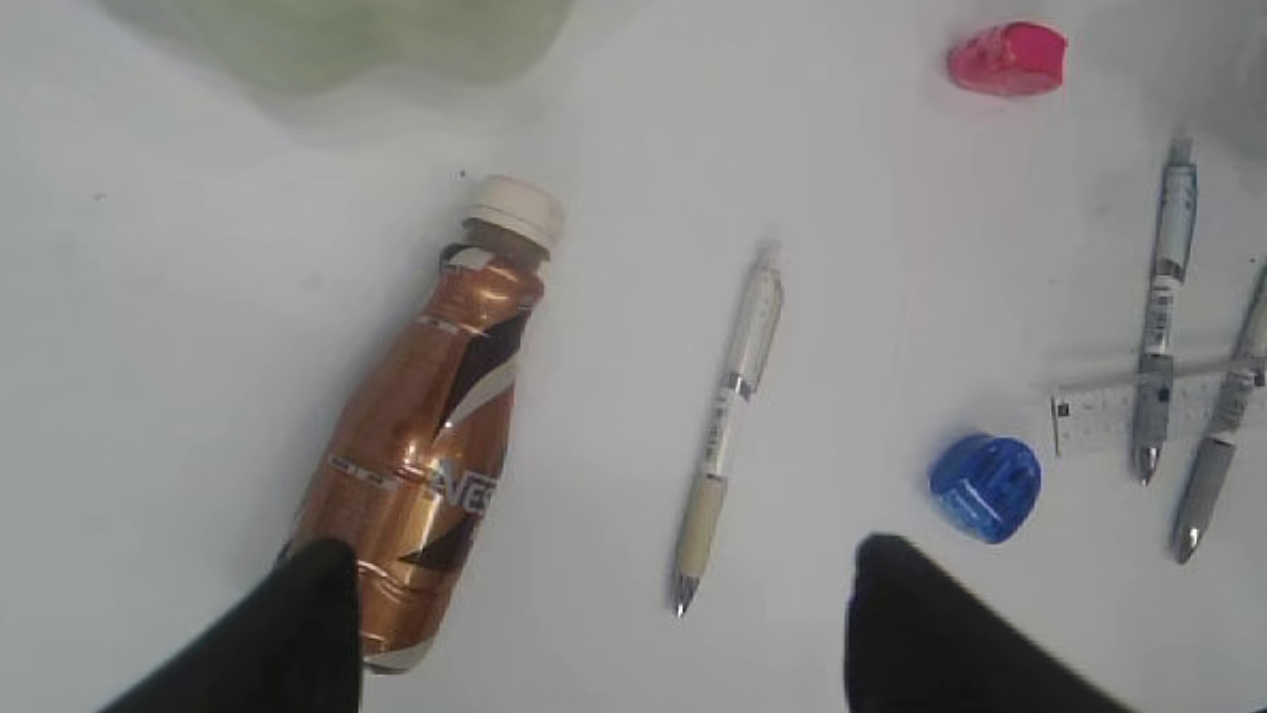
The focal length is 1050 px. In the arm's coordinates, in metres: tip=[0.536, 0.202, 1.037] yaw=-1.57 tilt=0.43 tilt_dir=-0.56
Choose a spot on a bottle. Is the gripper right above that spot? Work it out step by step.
Bottle: at (406, 479)
Where the gripper would land: (431, 433)
Offset right in the picture ≈ -0.007 m
Offset up in the picture ≈ -0.014 m
Picture right, in the arm's axes = (cos(yaw), sin(yaw)) = (cos(-1.57), sin(-1.57)) = (0.001, -1.000)
Picture up, in the arm's axes = (-sin(yaw), cos(yaw)) = (1.000, 0.001)
Move = offset right * picture right + offset up * picture up = -0.007 * (0.001, -1.000) + (-0.014) * (1.000, 0.001) = (-0.014, 0.007) m
New position = tip + move = (0.536, 0.202) + (-0.014, 0.007) = (0.522, 0.209) m
Length of the move = sqrt((-0.014)^2 + 0.007^2) = 0.016 m
Lined up (within 0.02 m)? 0.016 < 0.02, so yes
